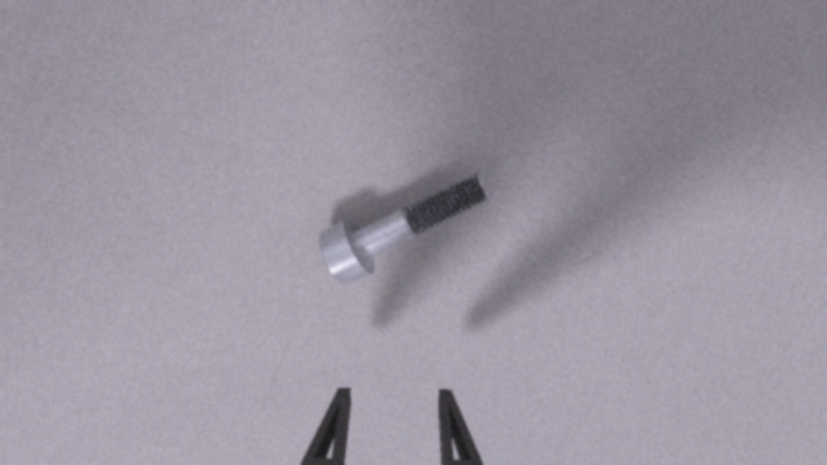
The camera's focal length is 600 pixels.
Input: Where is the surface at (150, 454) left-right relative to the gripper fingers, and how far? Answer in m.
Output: 0.078 meters to the left
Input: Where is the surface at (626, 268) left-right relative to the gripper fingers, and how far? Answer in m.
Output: 0.062 meters to the right
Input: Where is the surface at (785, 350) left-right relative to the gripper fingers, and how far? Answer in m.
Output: 0.113 meters to the right
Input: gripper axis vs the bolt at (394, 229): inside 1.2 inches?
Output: no
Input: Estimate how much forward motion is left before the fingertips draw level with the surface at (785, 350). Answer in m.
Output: 0.018 meters
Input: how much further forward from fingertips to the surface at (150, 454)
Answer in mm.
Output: 19 millimeters
